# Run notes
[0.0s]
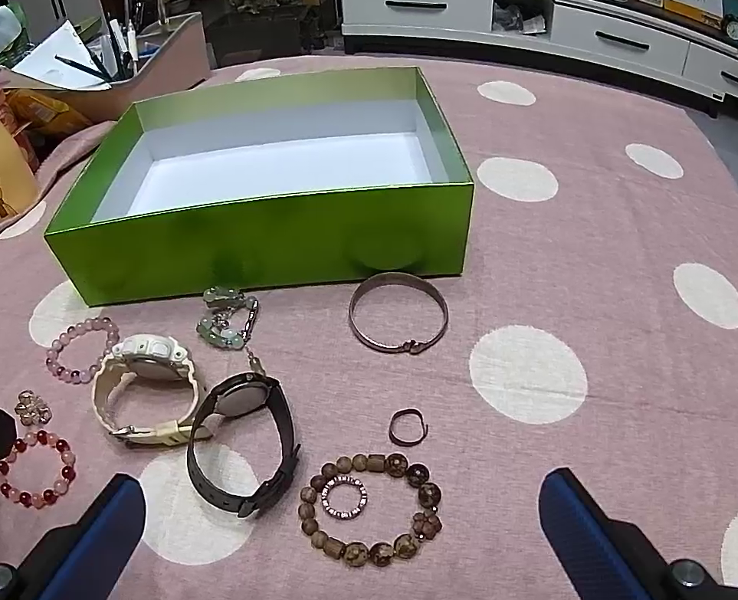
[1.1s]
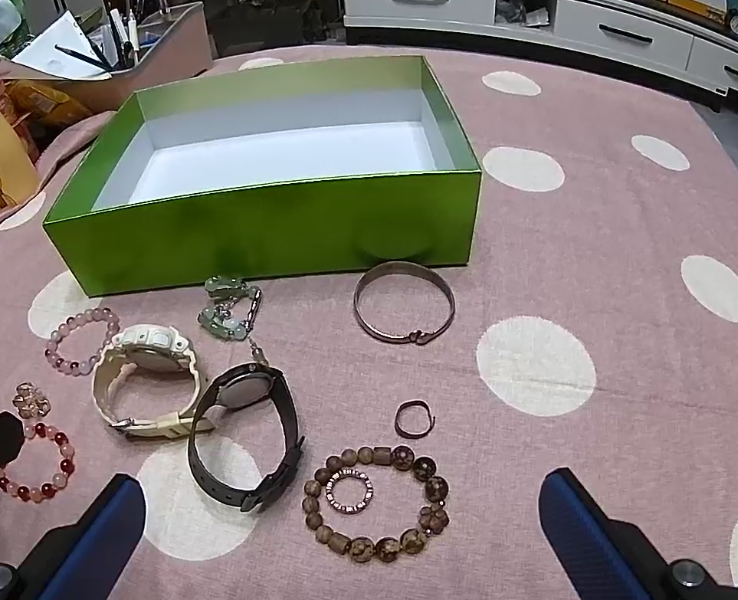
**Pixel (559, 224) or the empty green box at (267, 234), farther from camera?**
pixel (559, 224)

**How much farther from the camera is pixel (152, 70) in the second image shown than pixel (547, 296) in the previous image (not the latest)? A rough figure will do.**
189 mm

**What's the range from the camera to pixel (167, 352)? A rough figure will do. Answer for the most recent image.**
235 mm

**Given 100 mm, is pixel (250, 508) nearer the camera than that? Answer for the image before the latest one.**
nope

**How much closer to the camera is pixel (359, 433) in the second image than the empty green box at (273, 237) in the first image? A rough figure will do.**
44 mm

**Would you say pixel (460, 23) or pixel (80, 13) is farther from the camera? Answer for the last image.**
pixel (80, 13)

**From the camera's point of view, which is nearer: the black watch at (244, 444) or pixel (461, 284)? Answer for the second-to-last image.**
the black watch at (244, 444)

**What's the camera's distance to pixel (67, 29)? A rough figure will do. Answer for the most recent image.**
475 mm

